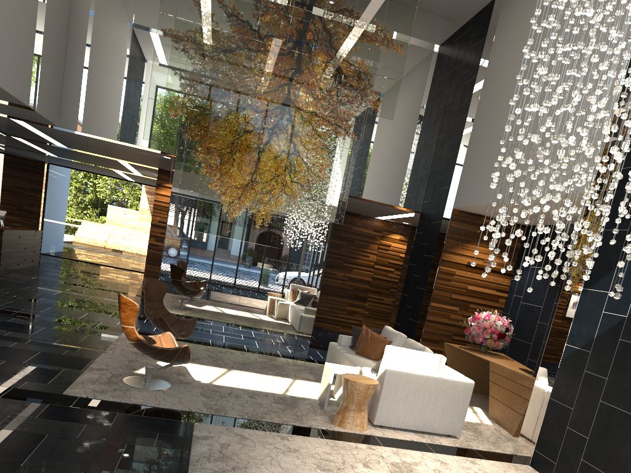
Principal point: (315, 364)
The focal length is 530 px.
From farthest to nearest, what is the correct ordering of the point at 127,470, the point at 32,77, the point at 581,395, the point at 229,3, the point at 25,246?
the point at 25,246
the point at 229,3
the point at 32,77
the point at 581,395
the point at 127,470

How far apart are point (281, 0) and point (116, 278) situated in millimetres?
9074

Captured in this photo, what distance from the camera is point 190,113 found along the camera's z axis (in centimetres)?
774

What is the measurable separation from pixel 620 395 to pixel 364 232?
8770 millimetres

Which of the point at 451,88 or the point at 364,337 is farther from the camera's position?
the point at 451,88

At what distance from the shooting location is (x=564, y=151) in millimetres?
3384

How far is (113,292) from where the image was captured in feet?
38.8

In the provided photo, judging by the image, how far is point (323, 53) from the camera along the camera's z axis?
788 cm

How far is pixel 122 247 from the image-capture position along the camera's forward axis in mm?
17378

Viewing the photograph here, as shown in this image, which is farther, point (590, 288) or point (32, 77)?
point (32, 77)

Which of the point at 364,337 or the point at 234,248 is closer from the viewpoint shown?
the point at 364,337

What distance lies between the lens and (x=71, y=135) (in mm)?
8919

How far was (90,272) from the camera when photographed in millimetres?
14697

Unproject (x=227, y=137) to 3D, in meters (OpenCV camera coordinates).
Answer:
(-1.32, -3.38, 7.91)

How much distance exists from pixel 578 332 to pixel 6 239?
11.6m

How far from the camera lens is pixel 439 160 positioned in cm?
914

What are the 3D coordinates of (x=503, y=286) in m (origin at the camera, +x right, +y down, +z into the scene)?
(3.10, -1.28, 8.75)

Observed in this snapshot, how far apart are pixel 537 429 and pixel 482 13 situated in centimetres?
685

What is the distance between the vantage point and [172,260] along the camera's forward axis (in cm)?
905

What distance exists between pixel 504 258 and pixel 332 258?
849 centimetres

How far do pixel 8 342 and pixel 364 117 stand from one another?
234 inches

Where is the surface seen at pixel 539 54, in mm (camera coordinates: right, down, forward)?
(1547, -2139, 3669)

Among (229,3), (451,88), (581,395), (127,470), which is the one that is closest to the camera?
(127,470)
